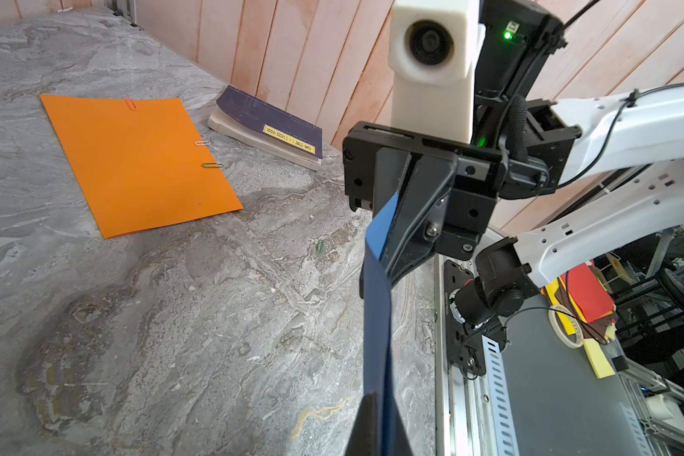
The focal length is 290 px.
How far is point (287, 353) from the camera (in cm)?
32.2
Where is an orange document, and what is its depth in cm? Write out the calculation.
Location: (135, 157)
Opposite edges: (77, 180), (195, 127)
Span in pixels = √((195 − 77)² + (180 − 127)²) = 129 px
Physical span ≈ 15.8 cm
Distance from the camera = focal length × physical span / span in pixels = 290 × 15.8 / 129 = 35.5 cm
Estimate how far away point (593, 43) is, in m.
0.490
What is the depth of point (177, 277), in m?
0.309
